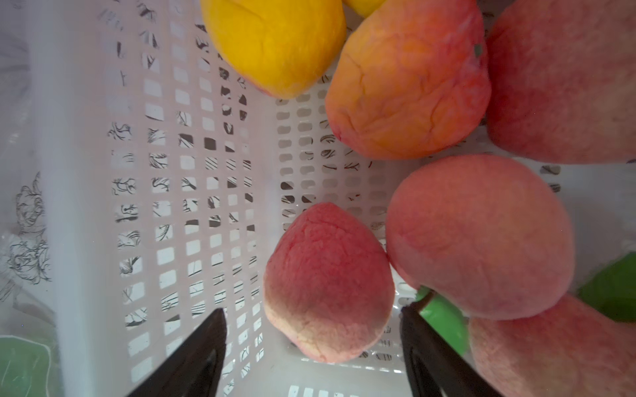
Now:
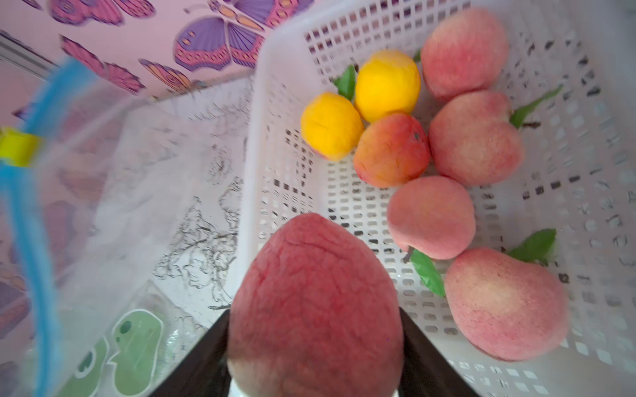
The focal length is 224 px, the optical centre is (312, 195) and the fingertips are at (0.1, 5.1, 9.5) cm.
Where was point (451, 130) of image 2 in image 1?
[582, 44]
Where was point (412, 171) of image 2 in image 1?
[455, 138]
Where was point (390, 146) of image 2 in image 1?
[424, 79]
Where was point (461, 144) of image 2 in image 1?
[605, 84]
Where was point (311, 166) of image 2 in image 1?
[244, 107]
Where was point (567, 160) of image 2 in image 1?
out of view
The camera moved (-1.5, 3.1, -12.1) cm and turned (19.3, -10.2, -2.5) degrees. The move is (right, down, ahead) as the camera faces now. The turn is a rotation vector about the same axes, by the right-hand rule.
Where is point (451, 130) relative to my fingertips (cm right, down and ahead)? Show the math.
Match in image 1: (582, 44)
Lens distortion: small
Corrected for the turn = (582, 44) rotated by (-19.3, 10.2, 2.5) degrees = (650, 126)
Parallax in x = 650 - 451 = 199 px
Pixels from centre = 650 - 312 = 338 px
Depth = (focal length * move right - pixels from centre * move ahead) / parallax = (224 * (-1.5) - 338 * (-12.1)) / 199 = (-336 - (-4089.8)) / 199 = 3753.8 / 199 = 18.9 cm
Right of the camera ≈ 11.8 cm
Down from the camera ≈ -5.0 cm
Offset = (right, down, depth) - fingertips = (11.8, -5.0, 18.9) - (0.1, 5.1, 9.5) = (11.7, -10.1, 9.4) cm
Between the fingers? no
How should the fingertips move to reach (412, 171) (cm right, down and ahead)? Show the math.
Match in image 1: (455, 138)
Lens distortion: small
Corrected for the turn = (455, 138) rotated by (-19.3, 10.2, 2.5) degrees = (515, 220)
Parallax in x = 515 - 412 = 103 px
Pixels from centre = 515 - 312 = 203 px
Depth = (focal length * move right - pixels from centre * move ahead) / parallax = (224 * (-1.5) - 203 * (-12.1)) / 103 = (-336 - (-2456.3)) / 103 = 2120.3 / 103 = 20.6 cm
Right of the camera ≈ 9.2 cm
Down from the camera ≈ -2.0 cm
Offset = (right, down, depth) - fingertips = (9.2, -2.0, 20.6) - (0.1, 5.1, 9.5) = (9.1, -7.1, 11.1) cm
Between the fingers? no
